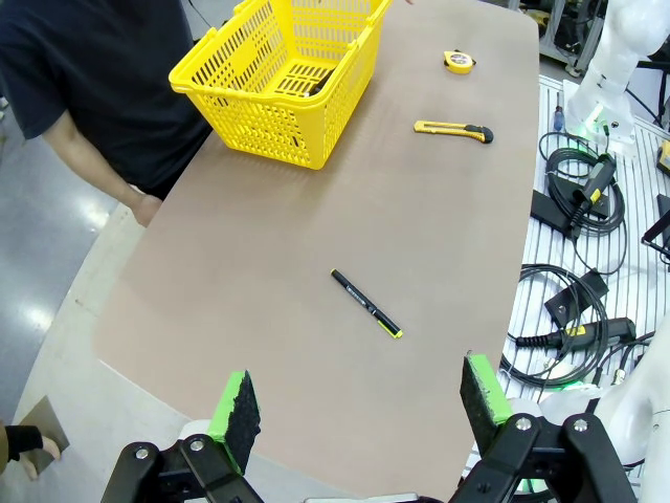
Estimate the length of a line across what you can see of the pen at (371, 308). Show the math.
Physical span ≈ 13.4 cm
Edge pixels: (332, 269), (400, 337)
Apparent span = √((400 - 332)² + (337 - 269)²) = 96 px
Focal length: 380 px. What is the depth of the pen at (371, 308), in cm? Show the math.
Depth = focal length × physical span / apparent span = 380 × 13.4 / 96 = 53.0 cm
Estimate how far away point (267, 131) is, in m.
0.544
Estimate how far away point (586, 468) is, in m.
0.070
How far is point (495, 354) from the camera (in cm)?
47.3
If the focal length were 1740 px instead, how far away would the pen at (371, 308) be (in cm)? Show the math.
Depth = focal length × physical span / apparent span = 1740 × 13.4 / 96 = 242.9 cm
